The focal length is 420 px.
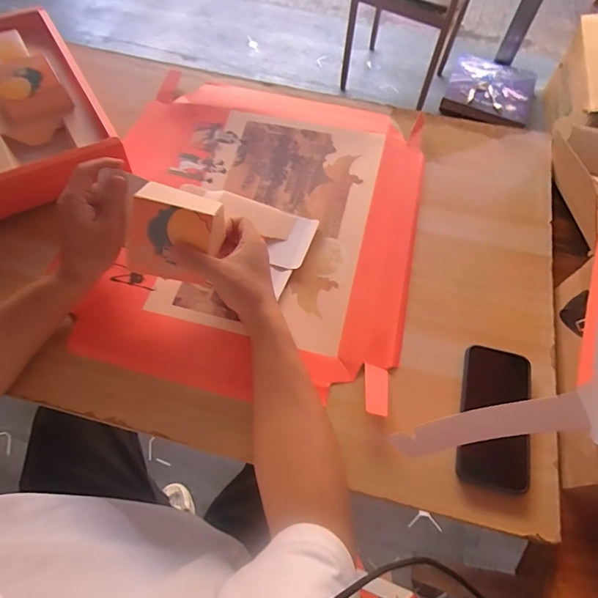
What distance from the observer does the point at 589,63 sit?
147.6cm

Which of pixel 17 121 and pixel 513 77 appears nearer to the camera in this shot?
pixel 17 121

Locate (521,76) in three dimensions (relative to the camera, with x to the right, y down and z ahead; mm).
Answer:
(963, -963, 1834)

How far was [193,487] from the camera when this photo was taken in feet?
3.720

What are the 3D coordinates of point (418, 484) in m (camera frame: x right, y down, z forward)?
(0.129, 0.199, 0.455)

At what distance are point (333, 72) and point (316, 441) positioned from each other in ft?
6.054

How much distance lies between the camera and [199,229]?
17.89 inches

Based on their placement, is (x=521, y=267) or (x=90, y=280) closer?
(x=90, y=280)

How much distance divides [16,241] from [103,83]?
12.86 inches

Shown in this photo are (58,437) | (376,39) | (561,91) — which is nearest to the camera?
(58,437)

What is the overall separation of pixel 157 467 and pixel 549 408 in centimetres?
106.4

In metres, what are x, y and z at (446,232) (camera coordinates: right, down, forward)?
(0.214, -0.096, 0.614)

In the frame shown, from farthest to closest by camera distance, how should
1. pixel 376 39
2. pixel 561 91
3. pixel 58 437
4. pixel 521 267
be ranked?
pixel 376 39 → pixel 561 91 → pixel 58 437 → pixel 521 267

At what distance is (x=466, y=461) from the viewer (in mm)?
459

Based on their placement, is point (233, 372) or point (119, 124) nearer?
point (233, 372)

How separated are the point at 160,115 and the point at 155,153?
7.7 centimetres

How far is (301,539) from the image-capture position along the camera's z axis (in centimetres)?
35.0

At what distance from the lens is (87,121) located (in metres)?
0.662

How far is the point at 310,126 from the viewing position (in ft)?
2.201

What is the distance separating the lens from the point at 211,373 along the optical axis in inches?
20.70

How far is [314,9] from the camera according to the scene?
2.063 m

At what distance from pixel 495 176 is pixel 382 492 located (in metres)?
0.494

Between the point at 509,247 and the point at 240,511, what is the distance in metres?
0.542
